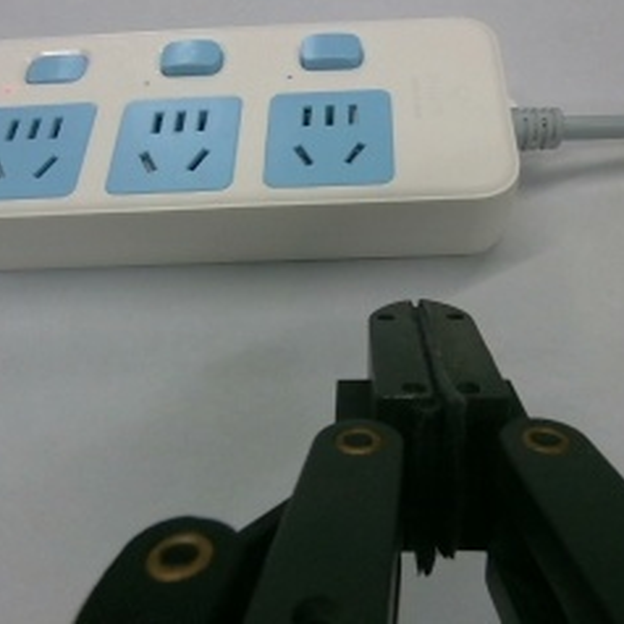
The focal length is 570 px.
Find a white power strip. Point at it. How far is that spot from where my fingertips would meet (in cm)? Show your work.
Where the fingertips would meet: at (418, 347), depth ≈ 11.4 cm
White power strip: at (208, 140), depth ≈ 15.6 cm
Forward = object depth − fingertip depth = 15.6 − 11.4 = 4.2 cm
Right of the fingertips ≈ -5.4 cm
Down from the fingertips ≈ -5.4 cm
Total distance = √(forward² + right² + down²) = √(4.2² + (-5.4)² + (-5.4)²) = 8.7 cm
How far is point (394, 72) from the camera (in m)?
0.165
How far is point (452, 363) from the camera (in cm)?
8.9
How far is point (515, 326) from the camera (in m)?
0.160
